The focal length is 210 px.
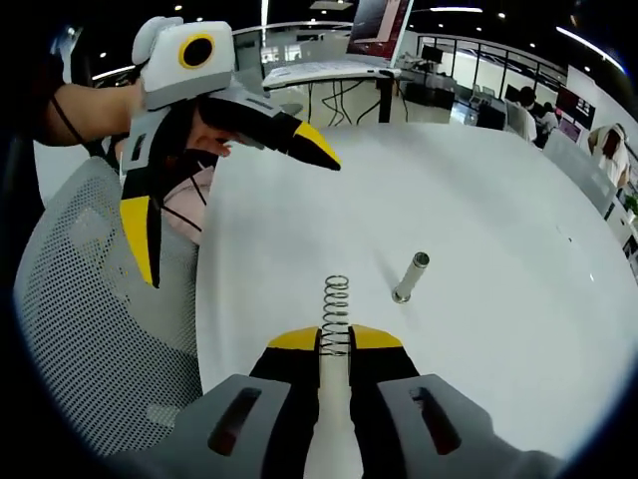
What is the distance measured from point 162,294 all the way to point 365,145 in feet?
1.326

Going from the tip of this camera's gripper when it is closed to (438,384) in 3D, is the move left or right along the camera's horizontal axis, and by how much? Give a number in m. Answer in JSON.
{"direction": "right", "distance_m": 0.032}

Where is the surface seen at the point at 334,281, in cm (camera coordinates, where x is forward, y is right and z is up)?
(18.8, 0.6, -4.1)

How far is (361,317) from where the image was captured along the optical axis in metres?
0.165

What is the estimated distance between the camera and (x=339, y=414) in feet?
0.366

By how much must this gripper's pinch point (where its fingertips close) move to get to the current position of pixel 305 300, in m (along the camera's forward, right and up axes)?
(0.051, -0.023, 0.006)

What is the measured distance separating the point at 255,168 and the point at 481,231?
0.363m

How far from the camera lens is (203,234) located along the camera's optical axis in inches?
9.20

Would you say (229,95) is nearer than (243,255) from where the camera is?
Yes

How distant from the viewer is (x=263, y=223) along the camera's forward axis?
24.3cm

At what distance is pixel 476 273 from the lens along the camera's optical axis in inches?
7.28

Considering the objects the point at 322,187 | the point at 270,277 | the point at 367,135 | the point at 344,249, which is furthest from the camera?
the point at 367,135

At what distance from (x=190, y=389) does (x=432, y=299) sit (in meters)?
0.238

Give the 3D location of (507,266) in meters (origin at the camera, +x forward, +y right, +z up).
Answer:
(0.186, 0.220, -0.037)

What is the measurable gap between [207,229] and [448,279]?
0.284 m

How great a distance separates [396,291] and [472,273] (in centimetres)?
9.5

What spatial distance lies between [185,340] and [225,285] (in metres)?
0.072

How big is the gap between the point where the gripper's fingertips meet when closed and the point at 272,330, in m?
0.061

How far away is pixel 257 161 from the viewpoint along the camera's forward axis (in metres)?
0.353

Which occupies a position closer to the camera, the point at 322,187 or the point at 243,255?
the point at 243,255

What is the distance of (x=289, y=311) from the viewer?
17.0cm

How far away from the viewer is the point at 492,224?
23.5 cm

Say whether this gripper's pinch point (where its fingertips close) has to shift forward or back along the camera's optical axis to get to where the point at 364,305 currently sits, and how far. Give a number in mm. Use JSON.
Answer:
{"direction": "forward", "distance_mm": 47}

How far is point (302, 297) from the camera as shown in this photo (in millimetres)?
179

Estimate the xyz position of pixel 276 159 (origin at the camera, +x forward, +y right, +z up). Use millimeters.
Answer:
(354, -91, 139)

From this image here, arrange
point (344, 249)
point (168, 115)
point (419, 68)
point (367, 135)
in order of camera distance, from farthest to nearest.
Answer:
point (419, 68), point (367, 135), point (344, 249), point (168, 115)

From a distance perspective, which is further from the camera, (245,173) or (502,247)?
(245,173)
